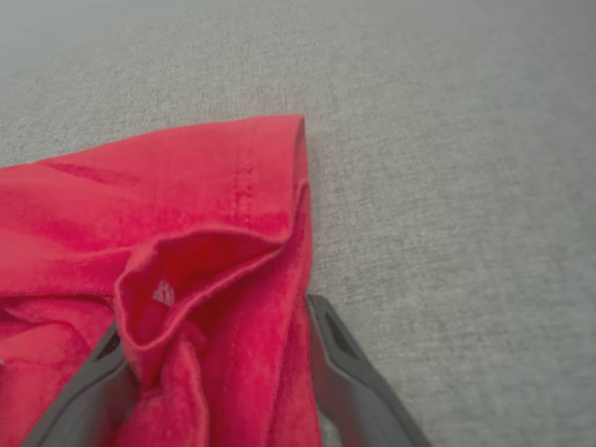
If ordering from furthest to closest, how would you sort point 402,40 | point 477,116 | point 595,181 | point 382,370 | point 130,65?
point 130,65
point 402,40
point 477,116
point 595,181
point 382,370

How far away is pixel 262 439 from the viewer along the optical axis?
0.07 metres

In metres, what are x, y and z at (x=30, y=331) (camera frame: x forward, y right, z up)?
(0.094, -0.077, -0.030)

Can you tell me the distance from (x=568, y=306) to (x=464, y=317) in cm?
2.1

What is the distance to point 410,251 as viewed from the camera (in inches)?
4.02

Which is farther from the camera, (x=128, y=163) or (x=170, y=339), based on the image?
(x=128, y=163)

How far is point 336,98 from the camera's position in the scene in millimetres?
147

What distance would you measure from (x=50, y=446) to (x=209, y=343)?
0.141 feet

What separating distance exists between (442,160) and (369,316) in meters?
0.05

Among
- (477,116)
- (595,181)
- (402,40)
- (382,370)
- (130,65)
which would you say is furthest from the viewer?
(130,65)

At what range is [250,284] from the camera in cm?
10.0

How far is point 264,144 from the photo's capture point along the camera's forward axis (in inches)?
4.75

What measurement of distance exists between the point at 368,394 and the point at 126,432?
0.176 feet

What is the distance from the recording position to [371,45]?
167mm

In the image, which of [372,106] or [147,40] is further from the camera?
[147,40]

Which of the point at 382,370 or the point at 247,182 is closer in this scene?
the point at 382,370

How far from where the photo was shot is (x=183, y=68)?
184mm

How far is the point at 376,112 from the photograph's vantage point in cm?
13.9

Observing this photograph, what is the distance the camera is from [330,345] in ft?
0.28

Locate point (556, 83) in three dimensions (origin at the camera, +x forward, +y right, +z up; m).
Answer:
(0.136, 0.077, 0.042)

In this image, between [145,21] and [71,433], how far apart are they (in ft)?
0.86

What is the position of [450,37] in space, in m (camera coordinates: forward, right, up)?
(0.162, 0.055, 0.068)
